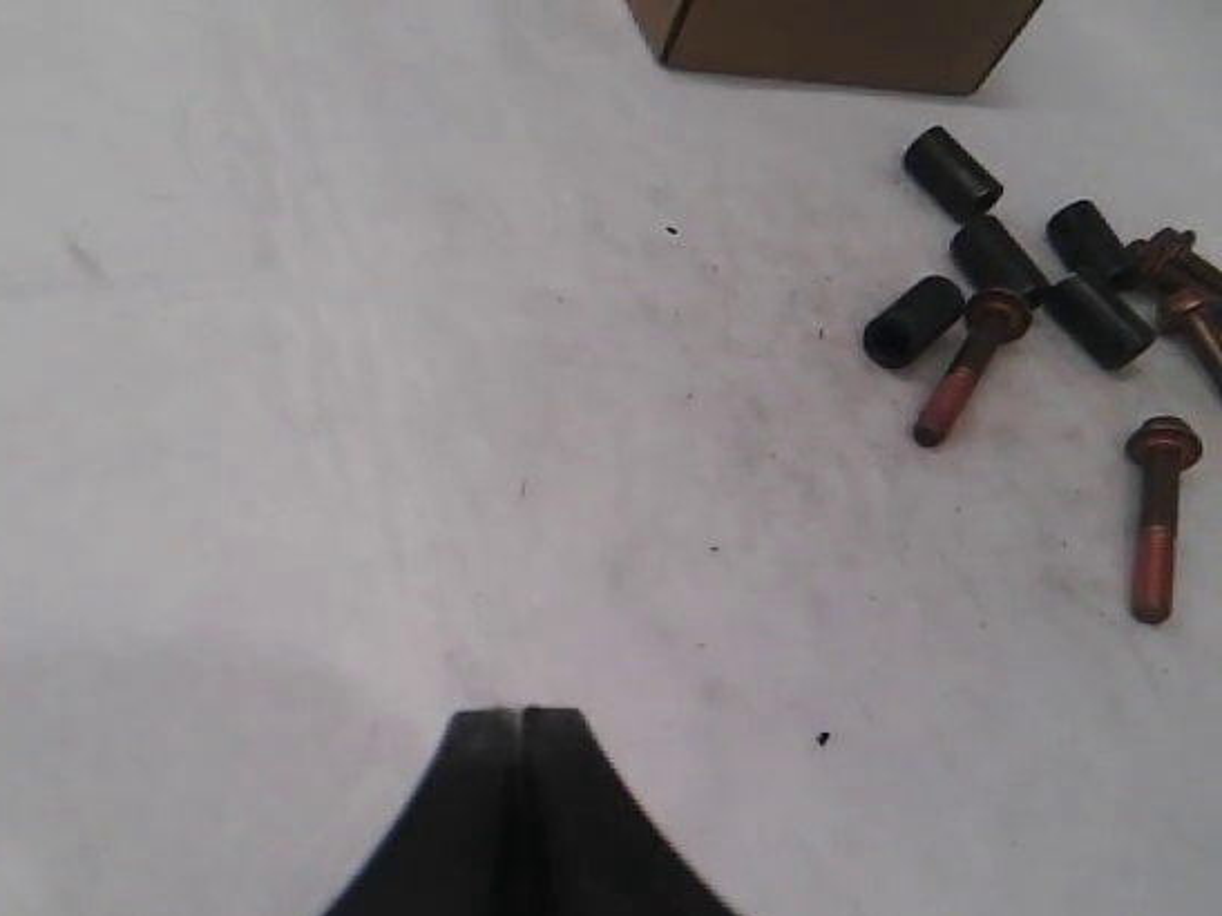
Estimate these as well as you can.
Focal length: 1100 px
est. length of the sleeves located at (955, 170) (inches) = 1.4
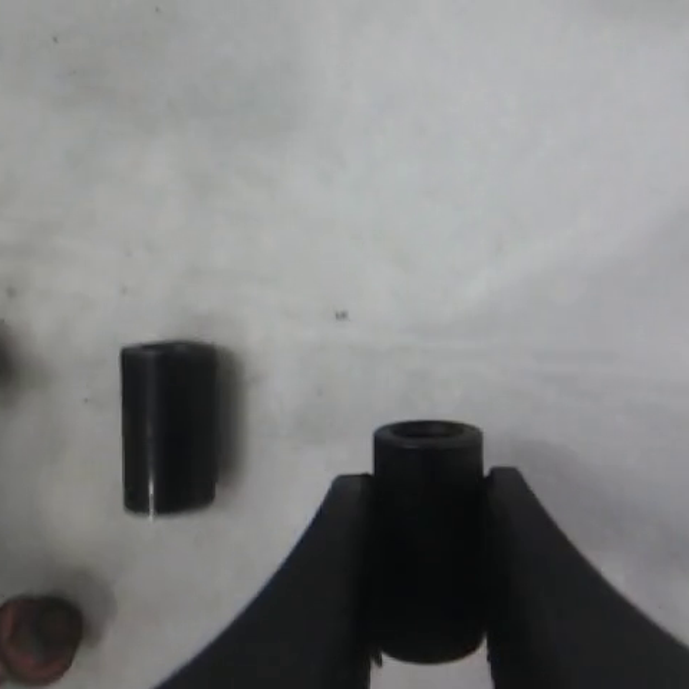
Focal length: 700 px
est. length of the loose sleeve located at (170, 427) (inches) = 1.6
